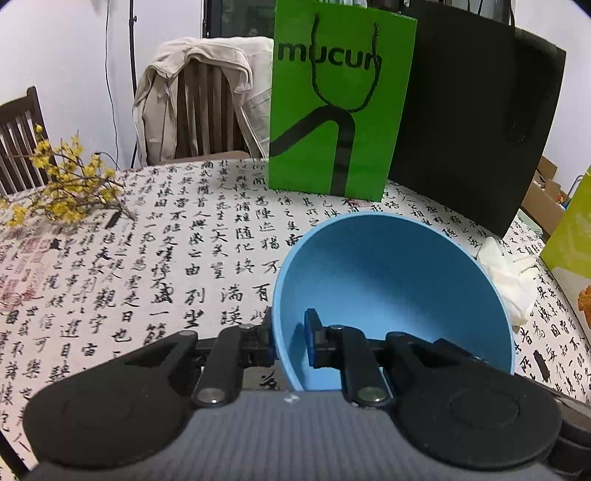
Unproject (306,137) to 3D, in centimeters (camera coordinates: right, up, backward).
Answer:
(1.8, 14.7, -35.4)

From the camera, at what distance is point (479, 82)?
10.79 inches

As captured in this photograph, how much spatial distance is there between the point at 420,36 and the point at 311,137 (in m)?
0.243

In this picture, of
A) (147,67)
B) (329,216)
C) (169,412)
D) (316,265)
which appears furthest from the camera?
(147,67)

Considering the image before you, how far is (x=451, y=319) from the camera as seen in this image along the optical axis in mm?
176

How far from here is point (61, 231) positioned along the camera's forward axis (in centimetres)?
30.7

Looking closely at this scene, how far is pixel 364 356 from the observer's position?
0.079 m

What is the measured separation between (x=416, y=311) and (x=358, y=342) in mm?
131

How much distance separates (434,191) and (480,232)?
0.347 feet

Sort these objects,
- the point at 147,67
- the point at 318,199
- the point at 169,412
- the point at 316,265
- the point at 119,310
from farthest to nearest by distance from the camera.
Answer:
the point at 147,67 > the point at 318,199 > the point at 119,310 > the point at 316,265 > the point at 169,412

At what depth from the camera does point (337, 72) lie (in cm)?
28.7

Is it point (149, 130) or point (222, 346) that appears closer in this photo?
point (222, 346)

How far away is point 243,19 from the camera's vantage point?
4.202 feet

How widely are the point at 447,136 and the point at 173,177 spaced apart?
44.9cm

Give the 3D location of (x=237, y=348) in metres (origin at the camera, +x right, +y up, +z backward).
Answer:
(-0.018, -0.033, -0.083)

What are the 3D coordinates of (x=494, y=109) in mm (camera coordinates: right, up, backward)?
(288, 196, -280)

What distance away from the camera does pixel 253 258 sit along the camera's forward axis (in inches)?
11.73

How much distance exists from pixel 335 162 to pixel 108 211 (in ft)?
1.135

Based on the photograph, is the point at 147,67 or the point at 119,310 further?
the point at 147,67

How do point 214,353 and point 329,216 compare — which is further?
point 329,216

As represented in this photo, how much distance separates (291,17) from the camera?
24.8cm

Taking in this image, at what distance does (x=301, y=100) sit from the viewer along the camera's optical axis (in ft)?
1.051

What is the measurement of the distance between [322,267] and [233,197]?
0.243 m
